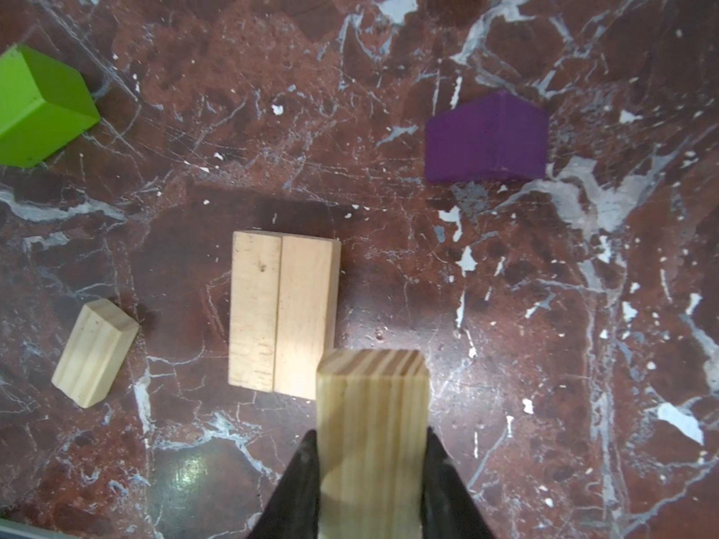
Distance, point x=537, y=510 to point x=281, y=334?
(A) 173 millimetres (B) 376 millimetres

A

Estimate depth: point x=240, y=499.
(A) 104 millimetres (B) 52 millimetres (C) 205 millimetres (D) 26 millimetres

C

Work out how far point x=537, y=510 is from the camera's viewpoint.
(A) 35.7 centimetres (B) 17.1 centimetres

B

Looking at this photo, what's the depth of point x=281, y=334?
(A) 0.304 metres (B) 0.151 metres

B

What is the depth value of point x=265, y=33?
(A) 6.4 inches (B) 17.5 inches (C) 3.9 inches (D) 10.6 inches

A

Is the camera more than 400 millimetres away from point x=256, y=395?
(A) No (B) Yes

A

